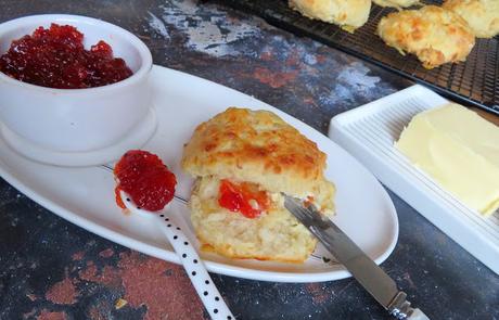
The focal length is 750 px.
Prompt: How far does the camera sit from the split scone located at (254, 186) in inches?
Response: 13.3in

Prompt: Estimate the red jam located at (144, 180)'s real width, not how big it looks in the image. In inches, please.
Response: 1.1in

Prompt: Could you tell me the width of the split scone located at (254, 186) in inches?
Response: 2.8in

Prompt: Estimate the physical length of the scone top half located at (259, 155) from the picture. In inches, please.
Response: 2.7in

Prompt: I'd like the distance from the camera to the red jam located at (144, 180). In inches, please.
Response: 13.0in

